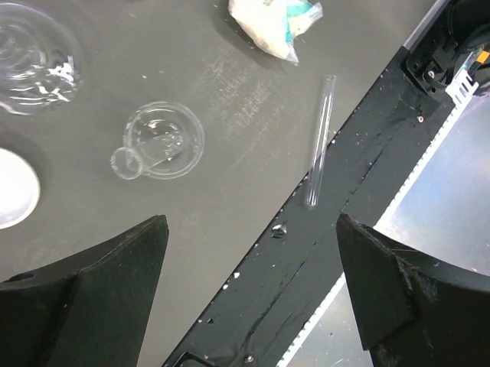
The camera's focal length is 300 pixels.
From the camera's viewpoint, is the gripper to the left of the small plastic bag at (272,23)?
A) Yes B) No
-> A)
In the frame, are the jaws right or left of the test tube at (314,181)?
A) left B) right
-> A)
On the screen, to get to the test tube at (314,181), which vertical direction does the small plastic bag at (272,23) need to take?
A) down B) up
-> A)
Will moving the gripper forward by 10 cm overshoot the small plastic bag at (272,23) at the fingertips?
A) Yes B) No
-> B)
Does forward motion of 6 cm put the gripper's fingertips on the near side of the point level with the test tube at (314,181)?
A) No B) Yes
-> B)
